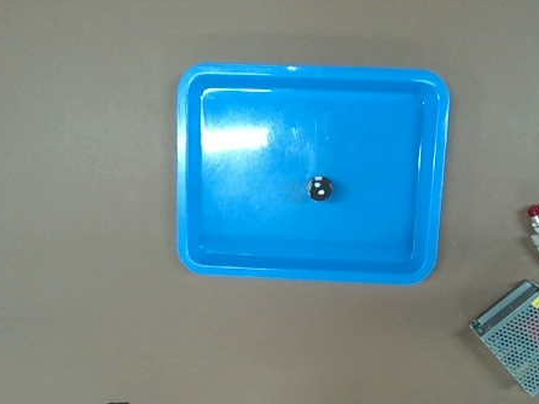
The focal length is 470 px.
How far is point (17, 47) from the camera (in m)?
0.603
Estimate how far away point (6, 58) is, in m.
0.606
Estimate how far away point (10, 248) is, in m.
0.646
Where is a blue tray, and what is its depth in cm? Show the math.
Location: (264, 131)
Endpoints: (178, 168), (442, 178)
Span in pixels = √((442 − 178)² + (178 − 168)²) = 264 px
Physical span ≈ 33.2 cm
Distance = focal length × physical span ÷ span in pixels = 470 × 33.2 ÷ 264 = 59.1 cm
